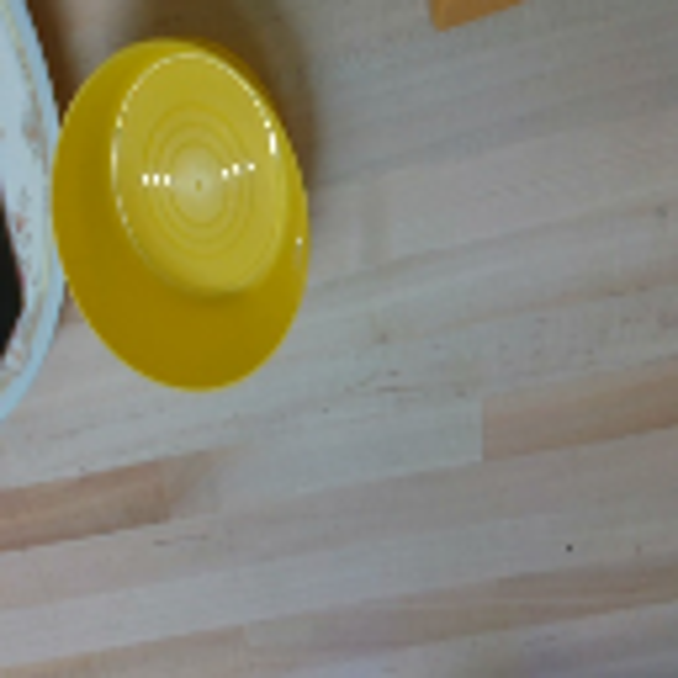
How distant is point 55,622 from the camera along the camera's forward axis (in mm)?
430

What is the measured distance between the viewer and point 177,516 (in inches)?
15.68

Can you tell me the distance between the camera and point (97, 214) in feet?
1.026

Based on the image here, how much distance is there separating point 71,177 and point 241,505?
6.89 inches

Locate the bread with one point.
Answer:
(479, 13)

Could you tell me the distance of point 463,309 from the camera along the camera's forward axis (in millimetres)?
350

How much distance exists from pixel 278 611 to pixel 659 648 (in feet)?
0.836

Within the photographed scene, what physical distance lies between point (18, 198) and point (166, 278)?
75 millimetres

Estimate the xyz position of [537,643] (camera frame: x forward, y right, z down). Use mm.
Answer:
(439, 131, 153)

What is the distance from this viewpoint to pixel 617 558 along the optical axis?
0.413m

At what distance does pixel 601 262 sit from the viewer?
0.341m

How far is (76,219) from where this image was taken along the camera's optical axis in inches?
11.89

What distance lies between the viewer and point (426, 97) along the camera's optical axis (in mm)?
310

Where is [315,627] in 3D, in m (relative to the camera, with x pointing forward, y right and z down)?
(0.433, -0.016, 0.143)

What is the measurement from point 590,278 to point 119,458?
10.74 inches
